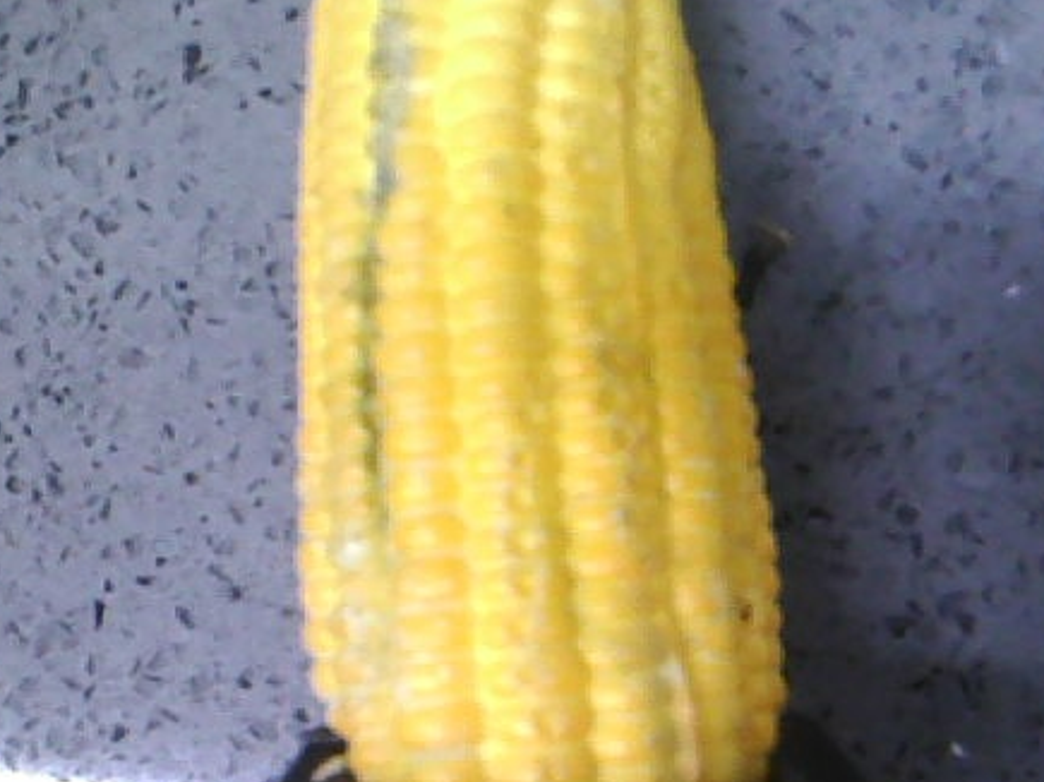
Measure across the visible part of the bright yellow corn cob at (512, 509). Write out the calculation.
Physical size ≈ 4.2 cm
Opposite edges: (300, 513), (765, 505)
Apparent size = √((765 - 300)² + (513 - 505)²) = 465 px
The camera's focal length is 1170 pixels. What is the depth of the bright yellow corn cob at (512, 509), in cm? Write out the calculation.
Distance from the camera = focal length · physical size / apparent size = 1170 · 4.2 / 465 = 10.6 cm
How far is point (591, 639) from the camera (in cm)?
9.5
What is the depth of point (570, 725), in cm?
9.3
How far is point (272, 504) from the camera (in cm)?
15.2
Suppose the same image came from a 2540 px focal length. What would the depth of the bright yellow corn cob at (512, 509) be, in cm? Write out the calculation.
Distance from the camera = focal length · physical size / apparent size = 2540 · 4.2 / 465 = 22.9 cm
